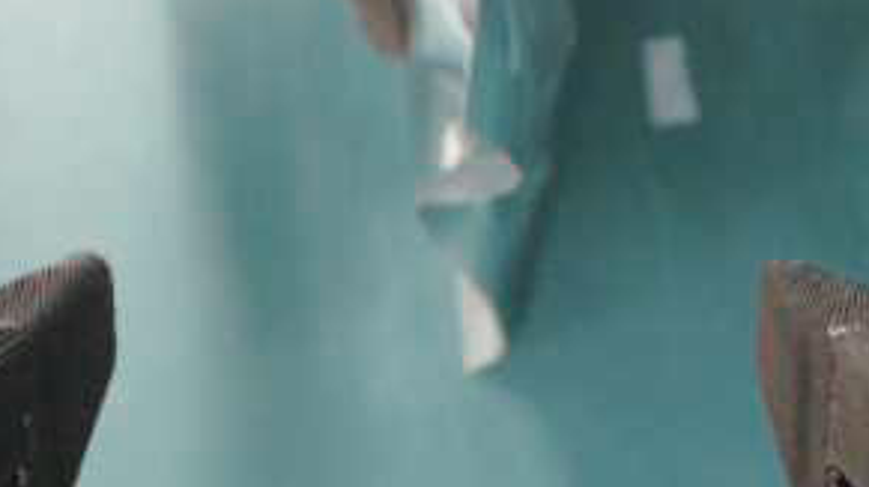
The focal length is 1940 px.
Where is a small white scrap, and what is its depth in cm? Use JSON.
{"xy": [664, 55], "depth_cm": 40.0}
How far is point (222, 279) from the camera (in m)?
0.387
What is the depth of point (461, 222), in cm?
38.0
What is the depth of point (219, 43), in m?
0.402
